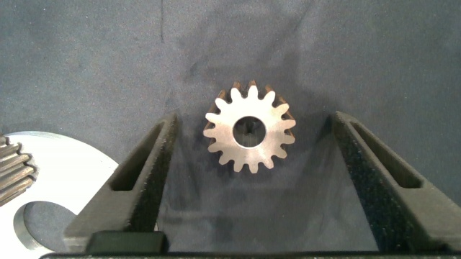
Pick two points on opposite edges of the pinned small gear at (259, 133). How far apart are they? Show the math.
Physical size ≈ 4.3 cm
Endpoints: (213, 105), (284, 149)
Apparent size = √((284 − 213)² + (149 − 105)²) = 84 px
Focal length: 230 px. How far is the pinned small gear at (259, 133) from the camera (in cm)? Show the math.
Distance from the camera = focal length × physical size ÷ apparent size = 230 × 4.3 ÷ 84 = 11.8 cm
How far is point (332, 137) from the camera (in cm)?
13.0
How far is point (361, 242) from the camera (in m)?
0.15
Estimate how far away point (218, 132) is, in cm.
11.3
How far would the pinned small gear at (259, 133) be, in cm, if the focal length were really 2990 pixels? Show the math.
Distance from the camera = focal length × physical size ÷ apparent size = 2990 × 4.3 ÷ 84 = 153.1 cm
